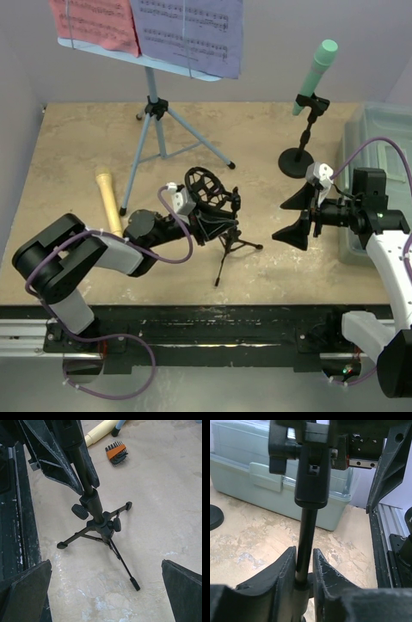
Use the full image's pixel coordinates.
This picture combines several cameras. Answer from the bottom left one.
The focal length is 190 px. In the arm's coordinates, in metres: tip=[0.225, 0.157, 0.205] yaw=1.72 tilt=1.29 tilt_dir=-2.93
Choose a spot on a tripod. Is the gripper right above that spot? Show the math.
Tripod: pixel (97, 520)
Spot straight below the gripper: (130, 602)
Error right in the image ≈ -0.030 m
Error up in the image ≈ 0.094 m
Image right, in the arm's axes = (cos(yaw), sin(yaw)) = (cos(1.72), sin(1.72)) = (-0.149, 0.989)
Image up, in the arm's axes = (-sin(yaw), cos(yaw)) = (-0.989, -0.149)
Move = error right * image right + error up * image up = -0.030 * (-0.149, 0.989) + 0.094 * (-0.989, -0.149) = (-0.088, -0.044) m
New position = tip + move = (0.225, 0.157) + (-0.088, -0.044) = (0.137, 0.113) m
Length of the move = sqrt((-0.088)^2 + (-0.044)^2) = 0.098 m
Lined up (within 0.02 m)? 0.098 >= 0.02, so no
